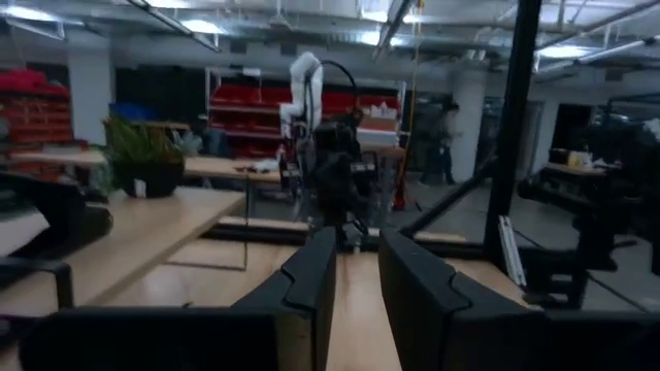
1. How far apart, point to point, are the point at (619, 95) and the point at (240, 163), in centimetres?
about 584.3 cm
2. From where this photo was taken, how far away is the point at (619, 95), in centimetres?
about 513.3 cm
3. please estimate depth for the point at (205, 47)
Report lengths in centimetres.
about 503.5 cm
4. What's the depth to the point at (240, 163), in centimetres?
about 291.4 cm
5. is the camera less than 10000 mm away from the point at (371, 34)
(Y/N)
Y
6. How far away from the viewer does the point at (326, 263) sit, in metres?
about 0.078 m
